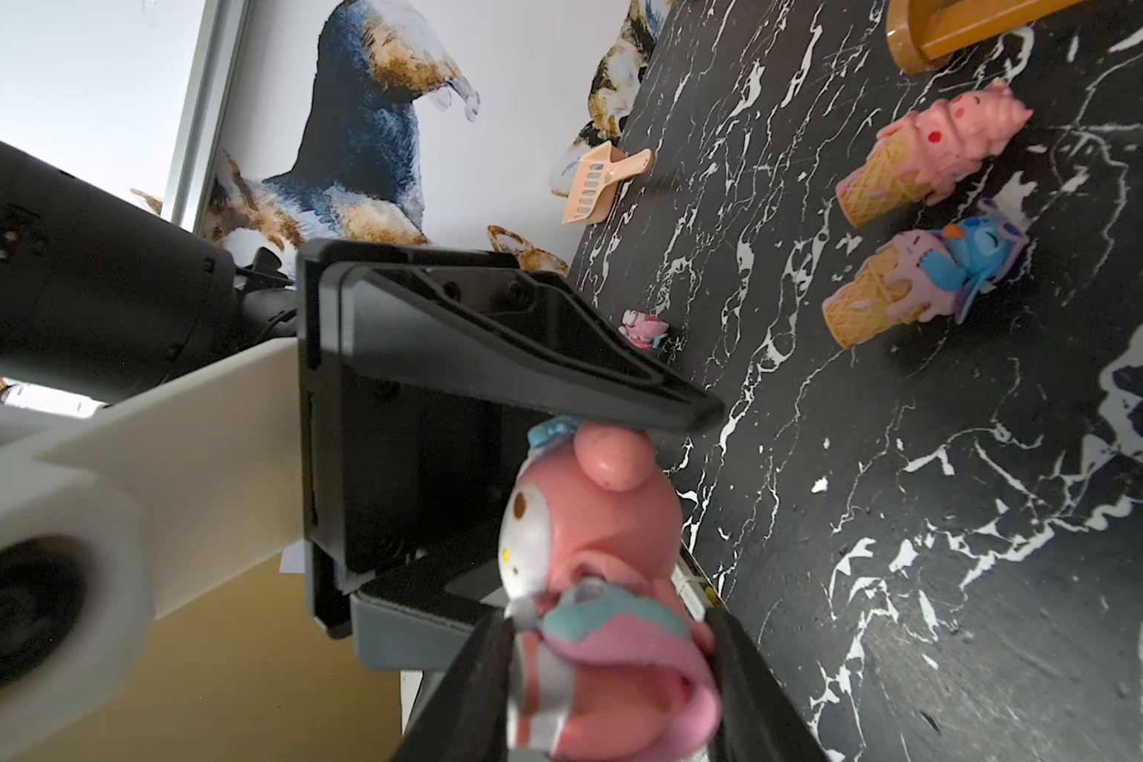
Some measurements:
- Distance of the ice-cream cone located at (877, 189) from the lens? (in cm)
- About 23.3 cm
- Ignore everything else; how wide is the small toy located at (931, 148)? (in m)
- About 0.036 m
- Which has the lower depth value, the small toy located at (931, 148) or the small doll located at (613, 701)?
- The small doll
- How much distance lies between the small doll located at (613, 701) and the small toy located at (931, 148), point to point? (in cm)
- About 23.3 cm
